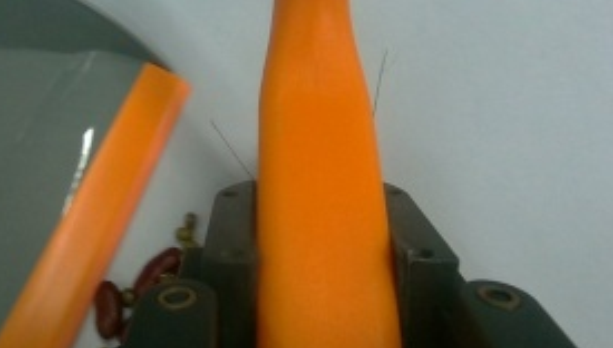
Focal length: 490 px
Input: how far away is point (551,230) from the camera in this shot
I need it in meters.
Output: about 0.170 meters
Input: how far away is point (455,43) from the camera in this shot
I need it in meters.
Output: about 0.200 meters
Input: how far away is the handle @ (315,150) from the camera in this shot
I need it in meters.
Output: about 0.092 meters
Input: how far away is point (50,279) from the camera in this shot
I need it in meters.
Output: about 0.124 meters
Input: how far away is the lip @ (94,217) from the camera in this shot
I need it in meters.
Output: about 0.133 meters
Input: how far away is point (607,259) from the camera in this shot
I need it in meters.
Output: about 0.169 meters
